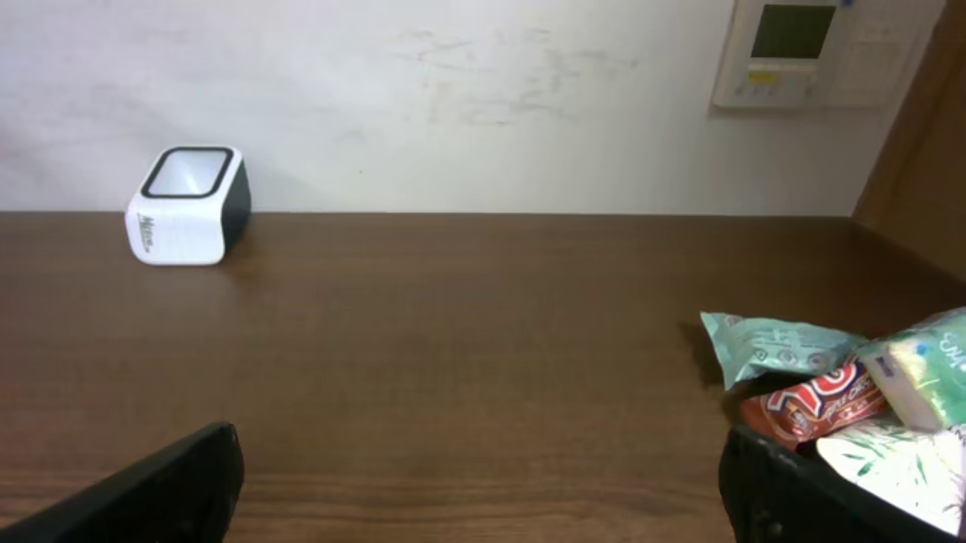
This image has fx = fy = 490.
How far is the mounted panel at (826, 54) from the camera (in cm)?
58.0
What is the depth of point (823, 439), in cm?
28.0
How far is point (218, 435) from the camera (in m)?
0.09
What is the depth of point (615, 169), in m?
0.62
